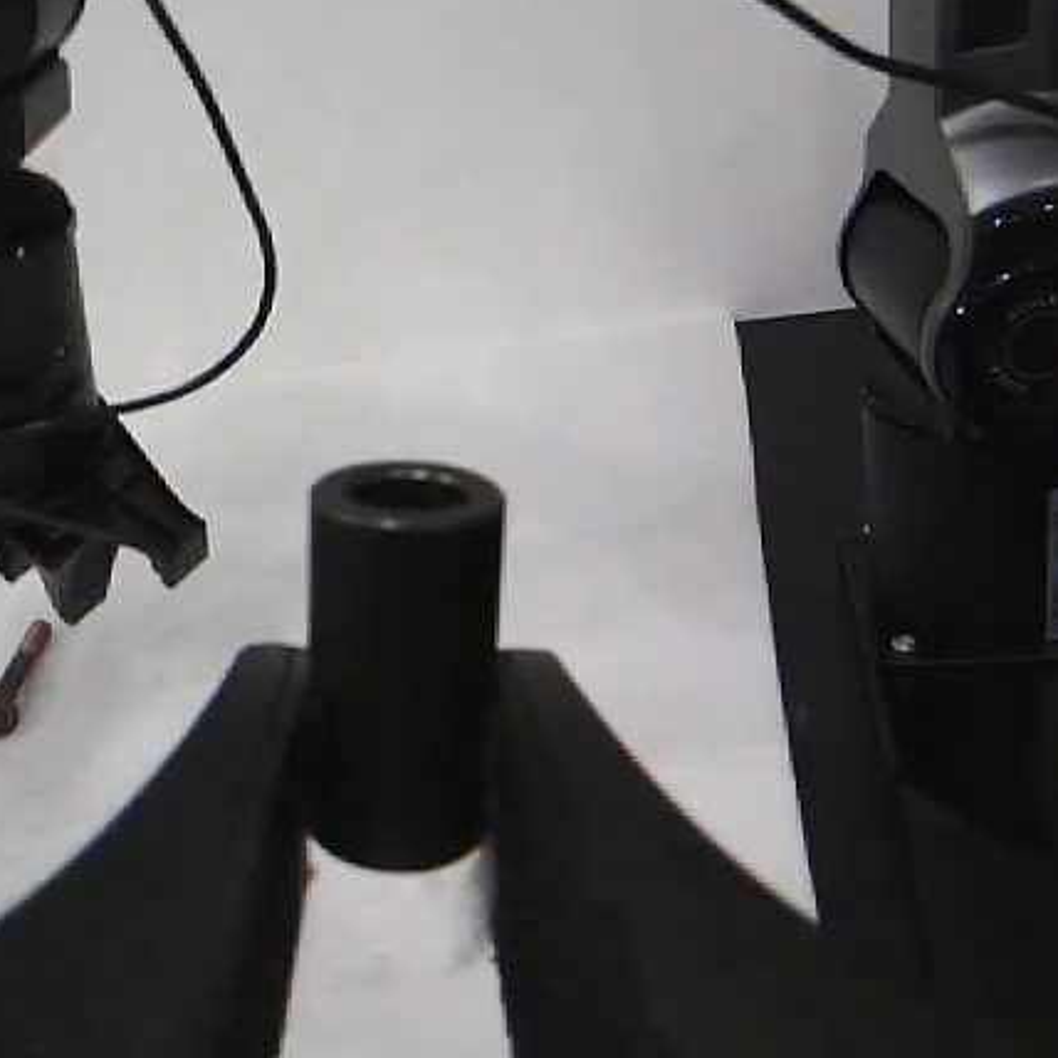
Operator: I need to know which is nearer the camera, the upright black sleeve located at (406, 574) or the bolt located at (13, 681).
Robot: The upright black sleeve is closest.
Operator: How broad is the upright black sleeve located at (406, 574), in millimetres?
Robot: I'd say 17 mm.
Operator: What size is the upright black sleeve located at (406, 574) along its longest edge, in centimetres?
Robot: 3.6 cm.
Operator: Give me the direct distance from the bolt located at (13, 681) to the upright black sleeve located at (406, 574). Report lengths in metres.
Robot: ~0.460 m
